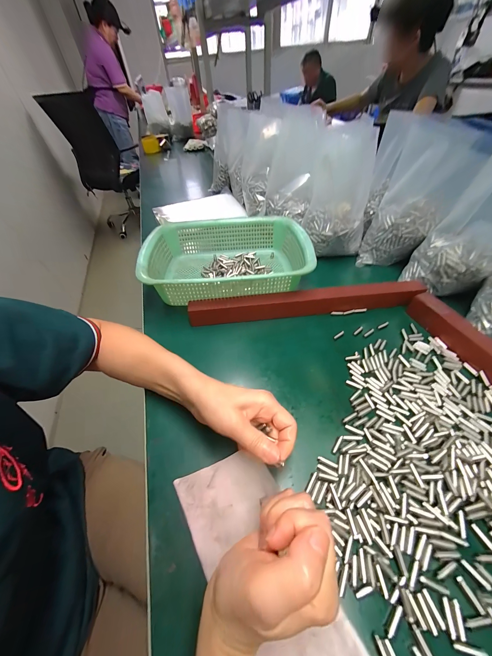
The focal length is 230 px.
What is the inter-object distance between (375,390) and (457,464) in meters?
0.10

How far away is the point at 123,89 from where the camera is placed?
1.96m

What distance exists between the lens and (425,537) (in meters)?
0.21

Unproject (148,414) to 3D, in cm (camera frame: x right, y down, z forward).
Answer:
(-12.1, 10.7, 28.7)

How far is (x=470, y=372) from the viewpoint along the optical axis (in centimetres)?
31.5

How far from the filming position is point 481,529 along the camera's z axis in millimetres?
212

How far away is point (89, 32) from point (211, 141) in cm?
137.7

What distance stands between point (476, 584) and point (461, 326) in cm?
28.5

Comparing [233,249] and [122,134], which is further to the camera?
[122,134]

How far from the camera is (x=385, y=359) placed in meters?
0.34

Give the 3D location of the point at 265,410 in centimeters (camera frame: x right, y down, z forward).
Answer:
(1.9, 8.2, 22.9)

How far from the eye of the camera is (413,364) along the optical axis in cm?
33.1

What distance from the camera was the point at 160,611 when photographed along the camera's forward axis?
185 mm

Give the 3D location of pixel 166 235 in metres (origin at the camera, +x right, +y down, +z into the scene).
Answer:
(-0.165, -0.192, 0.479)

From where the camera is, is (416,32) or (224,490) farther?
(416,32)

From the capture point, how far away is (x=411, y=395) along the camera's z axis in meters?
0.30

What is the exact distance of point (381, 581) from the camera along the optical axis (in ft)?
0.63

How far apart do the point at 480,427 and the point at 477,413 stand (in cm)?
1.8

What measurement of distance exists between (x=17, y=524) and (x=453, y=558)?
36.4 centimetres

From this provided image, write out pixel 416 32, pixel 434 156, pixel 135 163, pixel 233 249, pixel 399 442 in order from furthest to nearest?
pixel 135 163 > pixel 416 32 > pixel 233 249 > pixel 434 156 > pixel 399 442

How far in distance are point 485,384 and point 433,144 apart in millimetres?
371

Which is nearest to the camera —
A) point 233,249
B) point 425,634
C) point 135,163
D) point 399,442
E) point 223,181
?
point 425,634

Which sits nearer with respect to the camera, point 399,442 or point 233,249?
point 399,442
